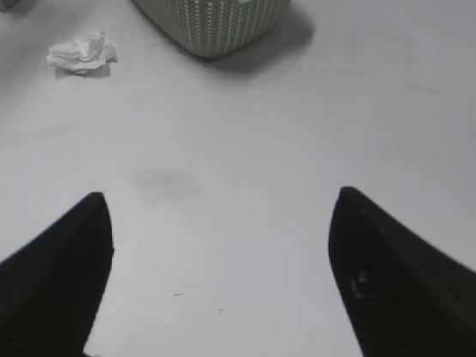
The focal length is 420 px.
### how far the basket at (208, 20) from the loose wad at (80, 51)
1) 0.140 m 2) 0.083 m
1) 0.140 m

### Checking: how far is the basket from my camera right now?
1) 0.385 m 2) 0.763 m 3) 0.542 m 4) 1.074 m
1) 0.385 m

